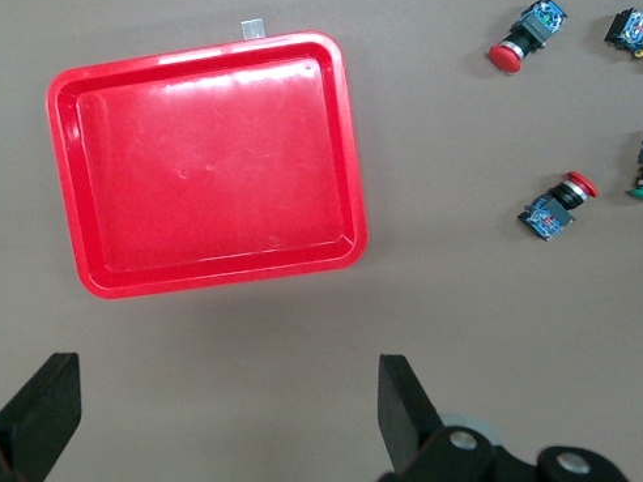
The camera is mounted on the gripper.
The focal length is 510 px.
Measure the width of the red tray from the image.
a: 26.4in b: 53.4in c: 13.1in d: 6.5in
c: 13.1in
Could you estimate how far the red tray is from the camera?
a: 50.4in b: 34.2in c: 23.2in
c: 23.2in
